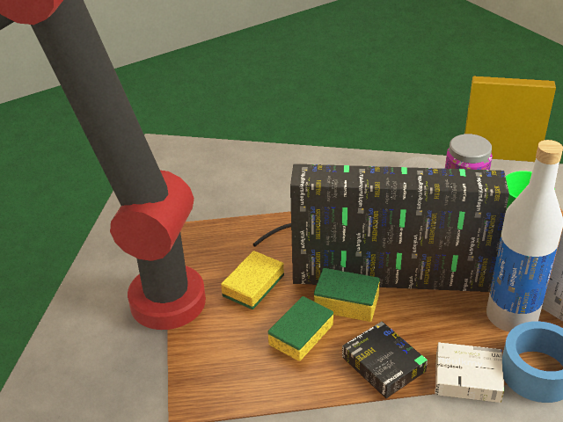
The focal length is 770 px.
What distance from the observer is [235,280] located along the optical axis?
1.18 meters

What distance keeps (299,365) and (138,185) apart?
335 mm

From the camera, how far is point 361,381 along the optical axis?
41.51 inches

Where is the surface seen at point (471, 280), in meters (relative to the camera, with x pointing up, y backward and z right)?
(-0.107, -1.169, 0.289)

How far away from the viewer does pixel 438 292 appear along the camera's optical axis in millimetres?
1184

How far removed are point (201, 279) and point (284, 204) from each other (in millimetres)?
259

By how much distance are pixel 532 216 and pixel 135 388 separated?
58.1cm

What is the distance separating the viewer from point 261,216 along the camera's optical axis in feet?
4.40

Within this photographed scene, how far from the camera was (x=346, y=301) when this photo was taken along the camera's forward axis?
1.13 metres

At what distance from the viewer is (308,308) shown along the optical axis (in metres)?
1.12

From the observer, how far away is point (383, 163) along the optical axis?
1.46 metres

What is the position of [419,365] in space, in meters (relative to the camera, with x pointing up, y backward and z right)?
(-0.209, -1.041, 0.187)

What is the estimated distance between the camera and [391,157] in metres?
1.47

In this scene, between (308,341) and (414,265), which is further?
(414,265)

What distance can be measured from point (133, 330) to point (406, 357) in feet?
1.32

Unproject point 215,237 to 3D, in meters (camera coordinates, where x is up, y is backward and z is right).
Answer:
(-0.045, -1.300, -0.110)

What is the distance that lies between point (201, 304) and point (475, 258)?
0.41 meters

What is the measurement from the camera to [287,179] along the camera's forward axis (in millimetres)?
1427
